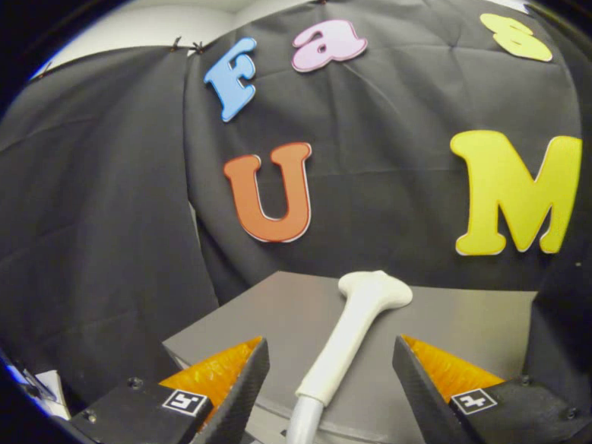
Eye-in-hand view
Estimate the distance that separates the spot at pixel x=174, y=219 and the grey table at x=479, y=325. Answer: Approximately 82.9 centimetres.
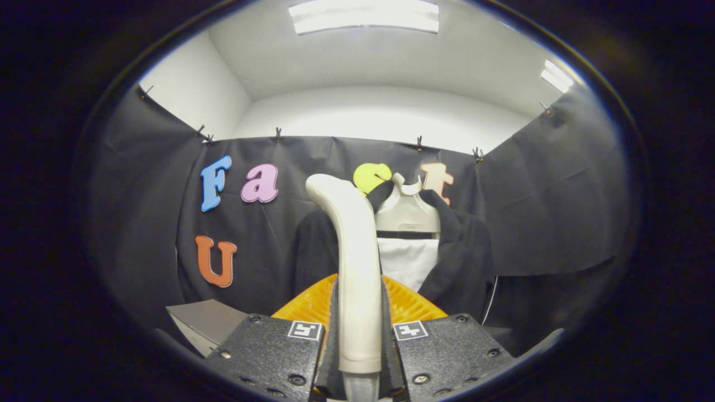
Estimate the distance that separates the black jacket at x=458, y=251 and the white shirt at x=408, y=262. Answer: Approximately 9.8 centimetres.
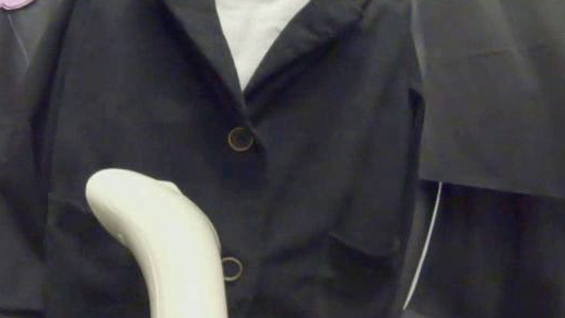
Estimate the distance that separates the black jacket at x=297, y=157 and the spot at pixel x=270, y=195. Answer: Approximately 4.8 centimetres.
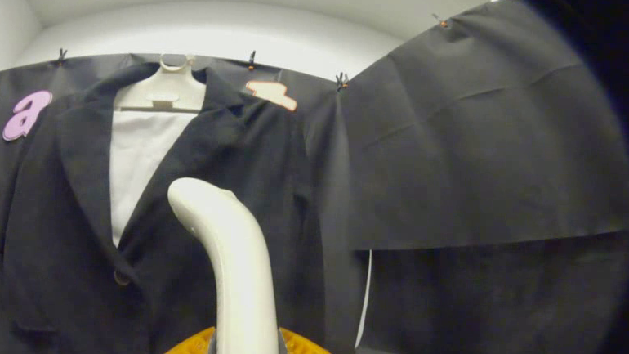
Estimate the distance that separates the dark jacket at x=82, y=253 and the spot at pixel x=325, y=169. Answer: Approximately 80.5 centimetres.
